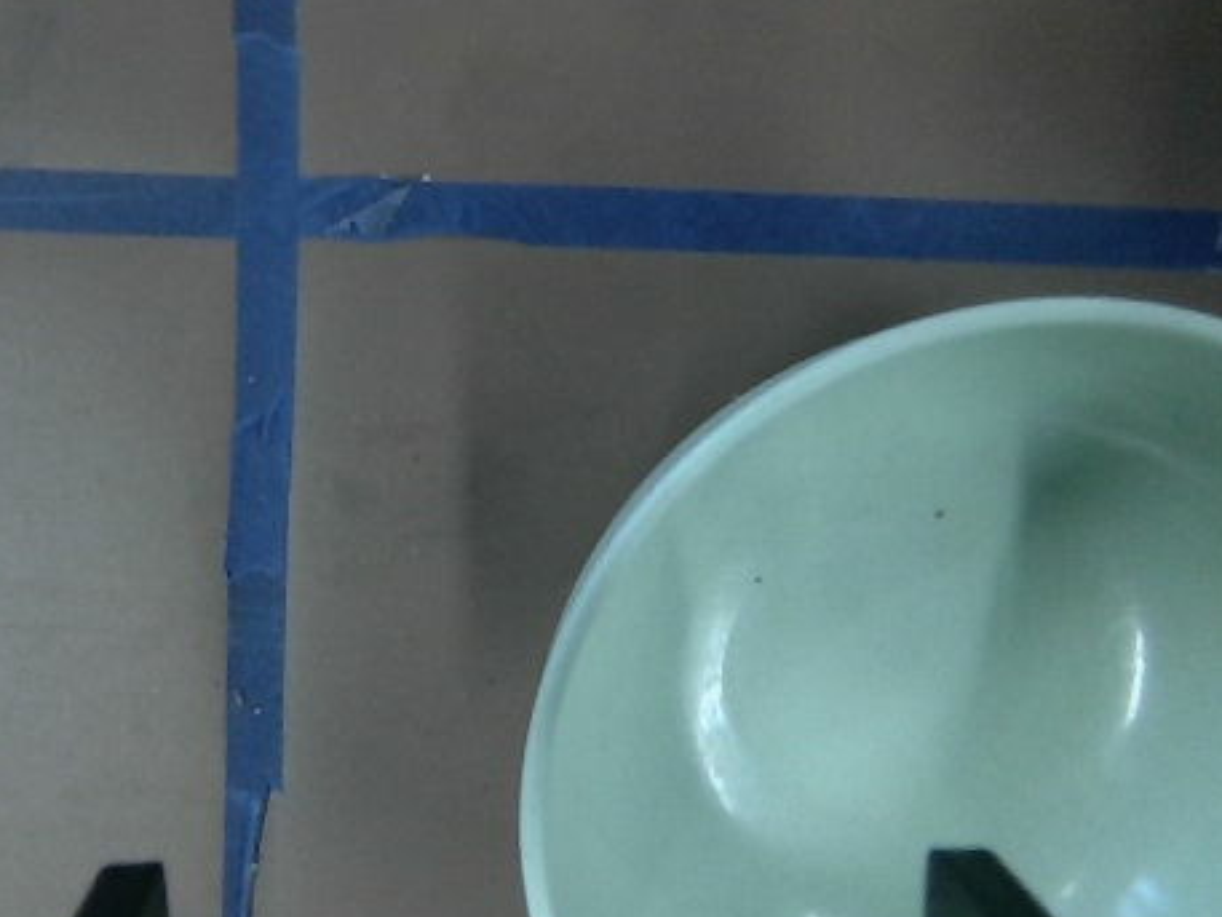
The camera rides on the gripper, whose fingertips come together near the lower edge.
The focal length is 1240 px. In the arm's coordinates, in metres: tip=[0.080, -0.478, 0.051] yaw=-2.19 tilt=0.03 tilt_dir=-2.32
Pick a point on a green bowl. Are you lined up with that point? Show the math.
Green bowl: at (961, 589)
Spot straight below the gripper: (531, 851)
Offset right in the picture ≈ 0.078 m
Offset up in the picture ≈ 0.024 m
Picture right, in the arm's axes = (cos(yaw), sin(yaw)) = (cos(-2.19), sin(-2.19)) = (-0.580, -0.814)
Picture up, in the arm's axes = (-sin(yaw), cos(yaw)) = (0.814, -0.580)
Move = offset right × picture right + offset up × picture up = 0.078 × (-0.580, -0.814) + 0.024 × (0.814, -0.580) = (-0.026, -0.077) m
Target = tip + move = (0.080, -0.478) + (-0.026, -0.077) = (0.054, -0.555) m
Distance to move = √((-0.026)² + (-0.077)²) = 0.081 m
Lined up (within 0.02 m)? 0.081 ≥ 0.02, so no
